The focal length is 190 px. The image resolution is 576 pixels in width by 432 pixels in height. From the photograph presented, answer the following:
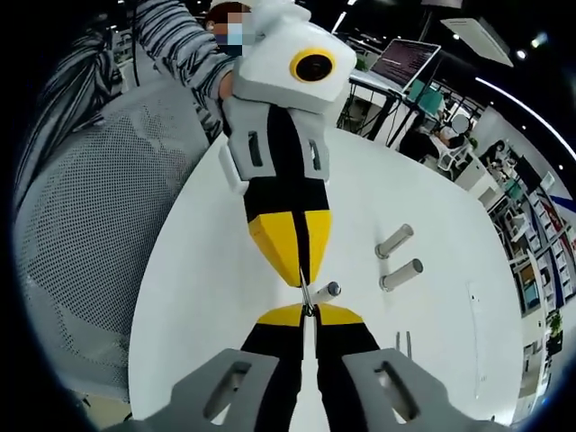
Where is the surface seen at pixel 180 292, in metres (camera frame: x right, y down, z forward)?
(-0.125, 0.075, 0.163)

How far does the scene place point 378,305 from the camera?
0.705 feet

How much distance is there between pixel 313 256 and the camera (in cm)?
11.4

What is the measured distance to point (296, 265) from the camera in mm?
108

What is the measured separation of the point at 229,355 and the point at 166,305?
0.154 metres

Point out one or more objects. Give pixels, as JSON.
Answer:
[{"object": "mesh office chair", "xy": [99, 207]}, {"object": "thin cotter pin", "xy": [307, 294]}]

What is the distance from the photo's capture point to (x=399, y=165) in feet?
1.566

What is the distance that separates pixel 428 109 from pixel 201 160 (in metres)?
1.811

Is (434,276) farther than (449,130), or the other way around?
(449,130)

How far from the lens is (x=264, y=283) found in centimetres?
19.8

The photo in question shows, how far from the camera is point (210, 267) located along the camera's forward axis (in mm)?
189

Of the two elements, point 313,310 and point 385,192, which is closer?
point 313,310

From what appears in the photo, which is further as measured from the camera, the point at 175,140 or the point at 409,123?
the point at 409,123

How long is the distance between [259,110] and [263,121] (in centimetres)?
1.0

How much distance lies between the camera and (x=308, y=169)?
0.416 ft

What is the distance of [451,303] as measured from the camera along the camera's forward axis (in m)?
0.244

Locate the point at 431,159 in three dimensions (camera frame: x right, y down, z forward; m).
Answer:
(1.635, -0.752, 1.867)

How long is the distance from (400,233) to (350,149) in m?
0.282
